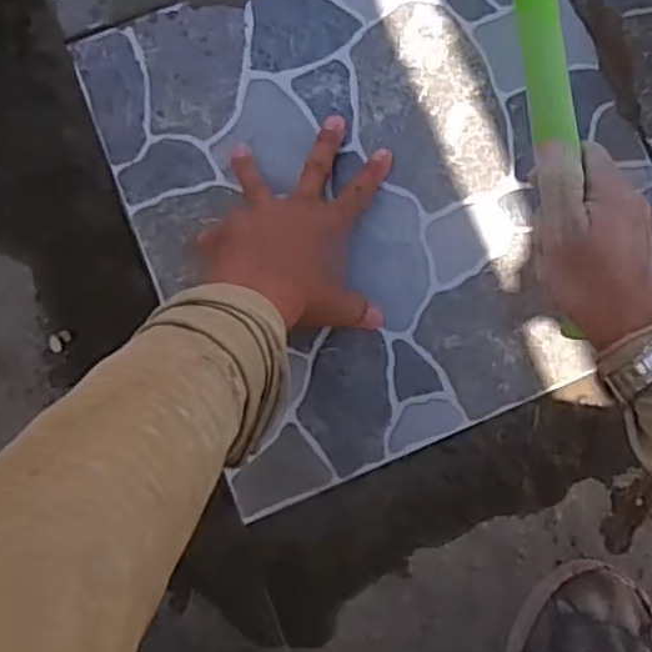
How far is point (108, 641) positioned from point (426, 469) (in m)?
0.373

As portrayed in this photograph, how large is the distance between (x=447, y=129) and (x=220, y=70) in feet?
0.630

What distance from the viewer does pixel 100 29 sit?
61.7 cm

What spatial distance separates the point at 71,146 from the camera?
0.624 m

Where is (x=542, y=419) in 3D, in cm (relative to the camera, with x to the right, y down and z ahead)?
(17.2, 7.3, 58.6)

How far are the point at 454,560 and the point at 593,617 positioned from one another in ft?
0.352

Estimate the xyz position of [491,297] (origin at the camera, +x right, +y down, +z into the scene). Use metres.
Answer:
(0.132, -0.022, 0.581)

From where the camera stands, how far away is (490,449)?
0.587 m

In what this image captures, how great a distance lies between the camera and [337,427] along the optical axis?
23.19 inches

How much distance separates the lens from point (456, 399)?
0.584 metres

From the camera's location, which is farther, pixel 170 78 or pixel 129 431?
pixel 170 78

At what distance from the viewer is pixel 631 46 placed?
22.51 inches

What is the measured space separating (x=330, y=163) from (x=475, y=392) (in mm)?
212

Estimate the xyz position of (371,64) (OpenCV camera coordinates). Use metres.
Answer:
(0.037, -0.215, 0.591)

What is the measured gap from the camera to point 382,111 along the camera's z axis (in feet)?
1.929

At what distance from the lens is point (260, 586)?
592 millimetres

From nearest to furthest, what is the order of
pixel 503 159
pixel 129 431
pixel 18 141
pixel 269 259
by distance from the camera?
pixel 129 431, pixel 269 259, pixel 503 159, pixel 18 141

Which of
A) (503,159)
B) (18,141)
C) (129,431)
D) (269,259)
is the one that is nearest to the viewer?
(129,431)

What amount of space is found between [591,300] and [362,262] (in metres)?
0.213

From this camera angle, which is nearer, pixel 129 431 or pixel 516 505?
pixel 129 431

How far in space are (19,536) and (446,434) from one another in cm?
38.6

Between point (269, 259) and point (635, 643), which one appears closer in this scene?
point (269, 259)

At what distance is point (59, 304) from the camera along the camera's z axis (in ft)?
2.100
